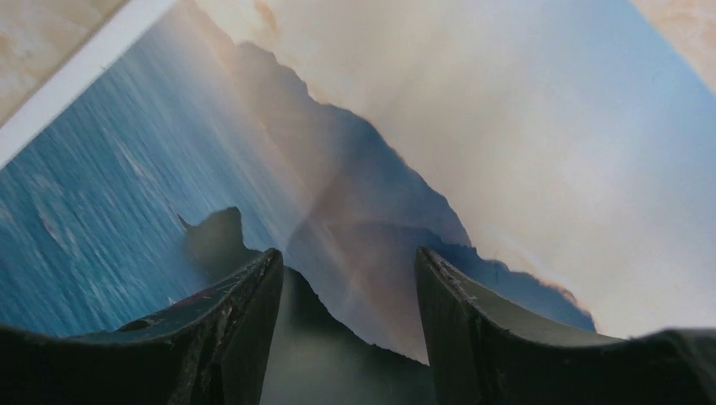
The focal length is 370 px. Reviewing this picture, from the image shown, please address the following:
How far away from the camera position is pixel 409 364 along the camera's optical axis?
0.16m

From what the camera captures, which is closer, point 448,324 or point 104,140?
point 448,324

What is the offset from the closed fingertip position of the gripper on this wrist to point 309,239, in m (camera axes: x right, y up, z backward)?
(-0.018, 0.005, -0.013)

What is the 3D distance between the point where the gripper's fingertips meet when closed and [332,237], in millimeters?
15

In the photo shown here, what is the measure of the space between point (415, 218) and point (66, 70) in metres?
0.19

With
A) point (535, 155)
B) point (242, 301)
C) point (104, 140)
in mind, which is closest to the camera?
point (242, 301)

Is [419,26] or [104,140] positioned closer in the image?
[419,26]

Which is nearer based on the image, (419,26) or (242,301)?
(242,301)

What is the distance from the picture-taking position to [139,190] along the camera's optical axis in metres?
0.17

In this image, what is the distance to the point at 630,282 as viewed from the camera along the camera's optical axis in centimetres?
14.2

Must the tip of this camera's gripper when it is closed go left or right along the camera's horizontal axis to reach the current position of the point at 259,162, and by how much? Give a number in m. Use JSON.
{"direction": "left", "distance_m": 0.041}

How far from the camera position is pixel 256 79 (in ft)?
0.54

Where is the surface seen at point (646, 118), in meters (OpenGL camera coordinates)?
(0.112, 0.034, -0.140)

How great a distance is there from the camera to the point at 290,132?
16.3cm

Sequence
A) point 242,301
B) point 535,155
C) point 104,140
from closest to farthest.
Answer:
point 242,301 → point 535,155 → point 104,140

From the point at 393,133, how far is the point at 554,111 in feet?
0.21

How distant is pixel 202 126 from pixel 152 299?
87mm

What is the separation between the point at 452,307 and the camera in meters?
0.09

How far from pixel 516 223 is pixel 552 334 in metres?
0.09

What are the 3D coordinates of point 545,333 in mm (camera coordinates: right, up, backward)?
(34, -24, -67)

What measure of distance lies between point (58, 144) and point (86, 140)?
0.054 feet

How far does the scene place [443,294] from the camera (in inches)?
4.02

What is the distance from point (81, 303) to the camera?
0.18m

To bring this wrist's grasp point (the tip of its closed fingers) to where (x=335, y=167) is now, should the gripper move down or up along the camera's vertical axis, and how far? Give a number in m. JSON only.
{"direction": "up", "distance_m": 0.037}

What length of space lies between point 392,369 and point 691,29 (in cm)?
17.8

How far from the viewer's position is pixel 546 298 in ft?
0.48

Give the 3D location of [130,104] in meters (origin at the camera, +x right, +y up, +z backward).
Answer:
(-0.111, 0.049, -0.175)
